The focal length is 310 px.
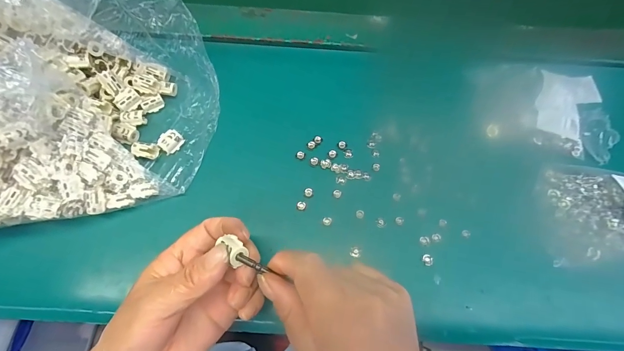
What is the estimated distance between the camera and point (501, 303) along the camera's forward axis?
0.271 metres

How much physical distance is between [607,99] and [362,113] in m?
0.390

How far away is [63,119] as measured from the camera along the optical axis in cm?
28.0

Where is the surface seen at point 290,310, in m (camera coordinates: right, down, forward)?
(-0.013, 0.078, 0.183)

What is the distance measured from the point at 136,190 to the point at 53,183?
62mm

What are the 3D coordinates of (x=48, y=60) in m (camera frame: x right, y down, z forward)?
(-0.241, -0.105, 0.288)

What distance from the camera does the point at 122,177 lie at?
0.284m

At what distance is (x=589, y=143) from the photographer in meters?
0.329

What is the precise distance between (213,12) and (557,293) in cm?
45.8

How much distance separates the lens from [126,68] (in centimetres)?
32.6

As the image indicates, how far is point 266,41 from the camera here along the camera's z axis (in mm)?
368

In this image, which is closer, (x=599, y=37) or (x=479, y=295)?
(x=479, y=295)

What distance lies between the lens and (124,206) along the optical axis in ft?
0.924

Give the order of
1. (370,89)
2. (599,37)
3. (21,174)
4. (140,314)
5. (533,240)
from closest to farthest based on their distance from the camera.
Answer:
(140,314) < (21,174) < (533,240) < (370,89) < (599,37)

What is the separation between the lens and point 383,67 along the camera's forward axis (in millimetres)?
362

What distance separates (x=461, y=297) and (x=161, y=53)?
0.361m

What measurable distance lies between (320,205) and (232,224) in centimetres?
10.3

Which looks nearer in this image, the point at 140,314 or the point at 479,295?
the point at 140,314

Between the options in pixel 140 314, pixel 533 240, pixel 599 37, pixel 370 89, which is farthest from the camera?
pixel 599 37

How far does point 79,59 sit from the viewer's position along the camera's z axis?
303mm

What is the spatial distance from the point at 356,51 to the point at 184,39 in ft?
0.614

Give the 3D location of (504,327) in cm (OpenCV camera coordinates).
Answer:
(16.1, 12.8, 26.3)

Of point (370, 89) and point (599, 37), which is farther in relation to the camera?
point (599, 37)
